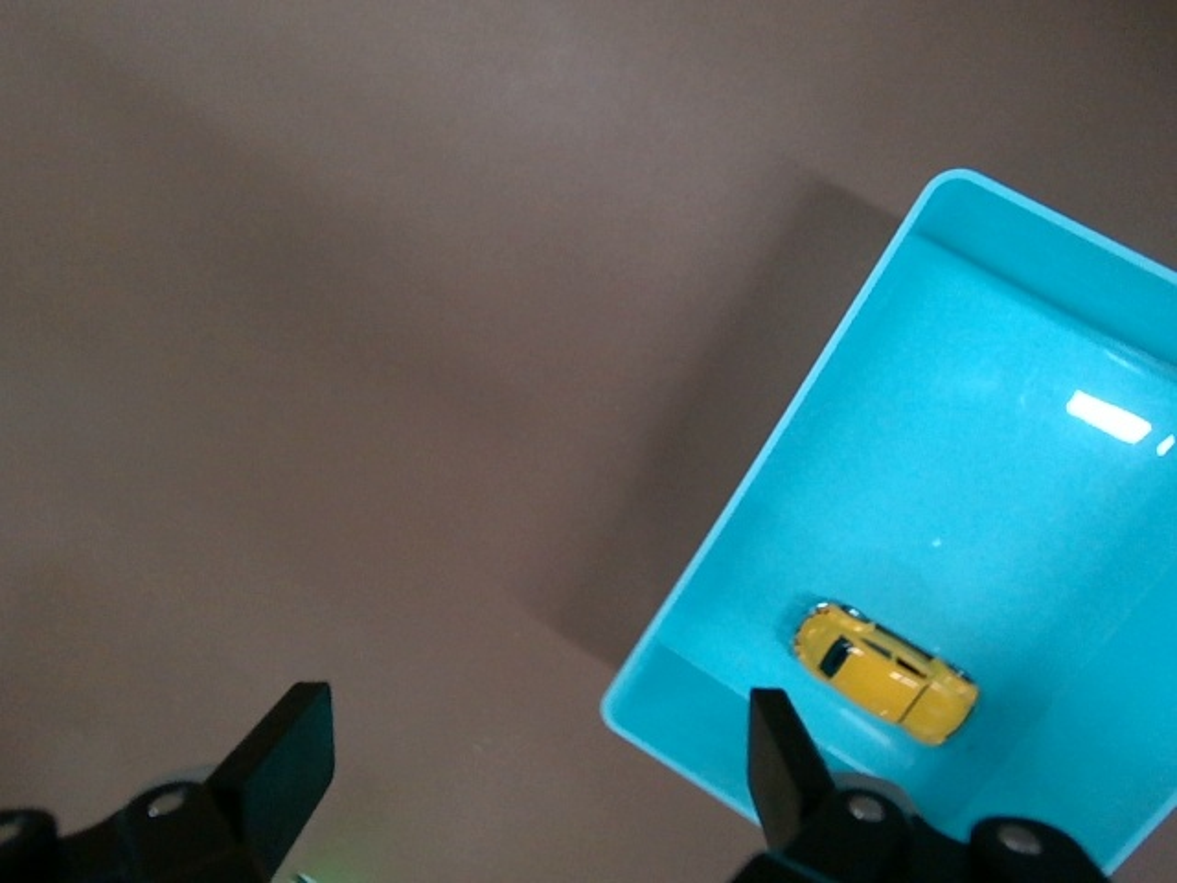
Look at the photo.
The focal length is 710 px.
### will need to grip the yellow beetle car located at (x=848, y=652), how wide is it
0.05 metres

